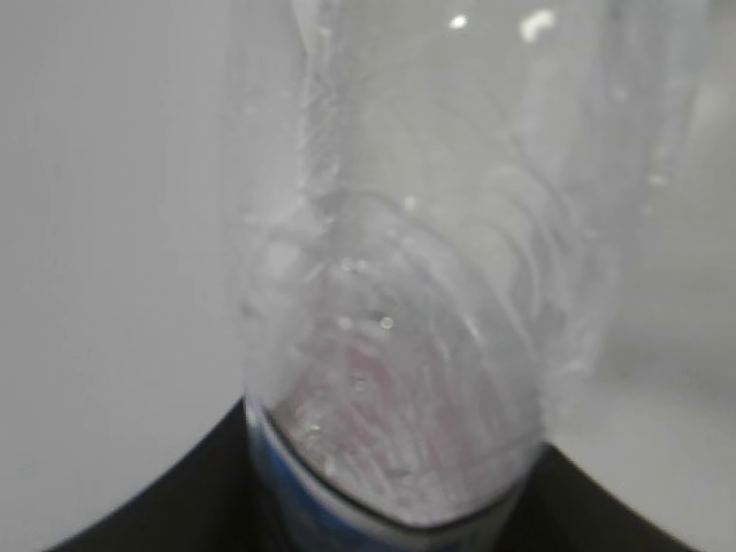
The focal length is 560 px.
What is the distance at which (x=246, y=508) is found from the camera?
7.5 cm

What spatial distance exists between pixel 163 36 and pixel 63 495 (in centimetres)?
25.3

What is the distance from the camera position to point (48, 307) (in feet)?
0.959

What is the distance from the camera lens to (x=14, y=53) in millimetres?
293

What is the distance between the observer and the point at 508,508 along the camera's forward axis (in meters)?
0.078

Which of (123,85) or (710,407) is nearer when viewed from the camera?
(710,407)

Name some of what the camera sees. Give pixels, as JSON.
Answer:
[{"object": "clear bottle", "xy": [403, 346]}]

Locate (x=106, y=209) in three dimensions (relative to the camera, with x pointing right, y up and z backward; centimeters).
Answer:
(-14.3, 2.7, -30.7)

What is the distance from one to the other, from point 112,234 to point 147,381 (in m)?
0.082

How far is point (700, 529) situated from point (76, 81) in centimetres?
37.8

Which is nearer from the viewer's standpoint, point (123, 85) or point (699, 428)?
point (699, 428)

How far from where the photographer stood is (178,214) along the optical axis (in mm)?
322

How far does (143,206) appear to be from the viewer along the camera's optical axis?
31.5cm

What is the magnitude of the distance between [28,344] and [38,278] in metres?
0.033

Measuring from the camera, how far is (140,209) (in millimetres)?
314

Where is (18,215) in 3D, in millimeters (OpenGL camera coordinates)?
(-179, 22, -289)

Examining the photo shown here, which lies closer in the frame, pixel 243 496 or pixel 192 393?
pixel 243 496

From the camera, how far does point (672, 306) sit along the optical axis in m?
0.237
